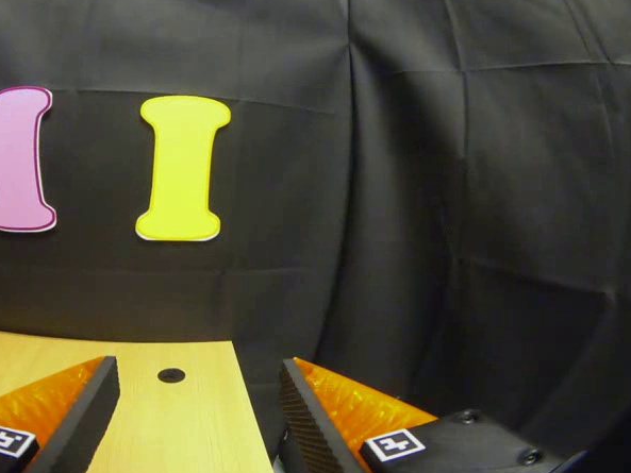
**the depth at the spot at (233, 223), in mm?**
662 mm.

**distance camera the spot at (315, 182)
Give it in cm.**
73.0 cm.

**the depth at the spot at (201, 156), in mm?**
590 mm.

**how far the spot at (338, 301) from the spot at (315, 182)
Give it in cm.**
33.1 cm.

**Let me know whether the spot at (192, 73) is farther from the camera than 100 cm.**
No.

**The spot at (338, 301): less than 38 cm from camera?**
No.

